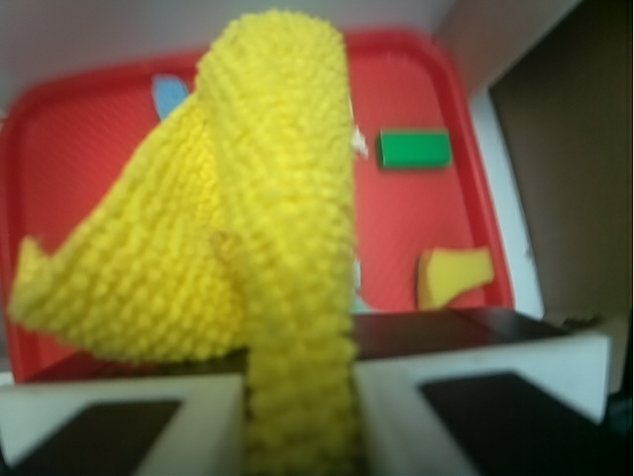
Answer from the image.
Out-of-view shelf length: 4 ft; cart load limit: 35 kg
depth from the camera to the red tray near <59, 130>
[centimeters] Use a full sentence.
Looking through the camera, the red tray near <59, 130> is about 27.6 cm away.
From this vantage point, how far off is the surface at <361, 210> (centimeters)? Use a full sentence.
The camera is separated from the surface at <361, 210> by 28.3 cm.
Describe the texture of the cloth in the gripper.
It has a bumpy, nubby texture.
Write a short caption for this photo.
Gripper holding a cloth above a tray
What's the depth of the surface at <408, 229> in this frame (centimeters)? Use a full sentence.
Seen from the camera, the surface at <408, 229> lies at a depth of 28.3 cm.
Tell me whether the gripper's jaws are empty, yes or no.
No, a yellow cloth is held between them.
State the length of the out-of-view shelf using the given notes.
The out-of-view shelf is 4 ft long.
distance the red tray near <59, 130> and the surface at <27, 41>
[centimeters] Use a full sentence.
The actual distance between the red tray near <59, 130> and the surface at <27, 41> is close to 7.6 cm.
